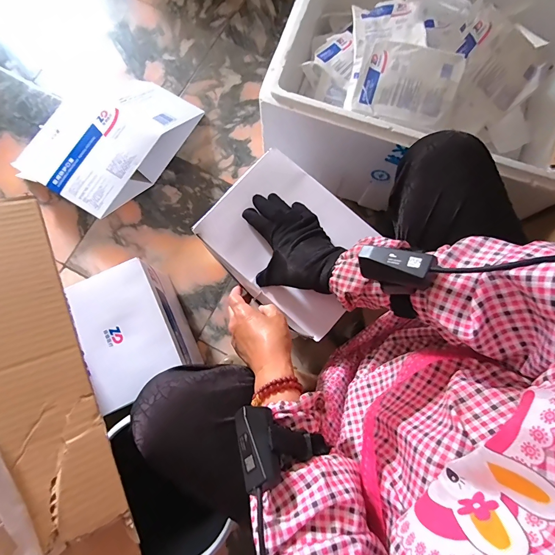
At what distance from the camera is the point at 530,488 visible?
7.75 inches

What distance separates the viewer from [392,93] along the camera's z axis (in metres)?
0.57

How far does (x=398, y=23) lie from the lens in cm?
60.9

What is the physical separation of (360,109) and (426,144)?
203 mm

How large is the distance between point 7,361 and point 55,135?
734mm

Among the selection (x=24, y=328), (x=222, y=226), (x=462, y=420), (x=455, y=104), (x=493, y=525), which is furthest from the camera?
(x=455, y=104)

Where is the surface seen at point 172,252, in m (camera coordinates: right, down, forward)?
(-0.274, -0.066, 0.848)

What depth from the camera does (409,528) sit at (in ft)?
0.77

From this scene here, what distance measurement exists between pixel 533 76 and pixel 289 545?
0.78 m

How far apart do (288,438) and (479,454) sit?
0.16 m

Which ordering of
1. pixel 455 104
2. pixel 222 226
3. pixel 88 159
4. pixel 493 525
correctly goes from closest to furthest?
pixel 493 525 → pixel 222 226 → pixel 455 104 → pixel 88 159

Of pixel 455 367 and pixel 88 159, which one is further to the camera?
pixel 88 159

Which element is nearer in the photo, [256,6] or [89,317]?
[89,317]

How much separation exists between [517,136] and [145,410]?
2.832 ft

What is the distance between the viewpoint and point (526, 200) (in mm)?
598

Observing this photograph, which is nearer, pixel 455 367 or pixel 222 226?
pixel 455 367

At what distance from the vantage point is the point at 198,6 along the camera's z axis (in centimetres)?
96.2

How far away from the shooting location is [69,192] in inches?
30.20

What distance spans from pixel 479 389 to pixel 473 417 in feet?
0.09

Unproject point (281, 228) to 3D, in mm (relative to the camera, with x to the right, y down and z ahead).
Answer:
(6, -68, 456)

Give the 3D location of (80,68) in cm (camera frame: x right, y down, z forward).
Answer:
(-56.4, -59.9, 92.9)

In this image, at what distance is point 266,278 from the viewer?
47.4cm

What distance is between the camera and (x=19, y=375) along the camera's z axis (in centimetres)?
32.3
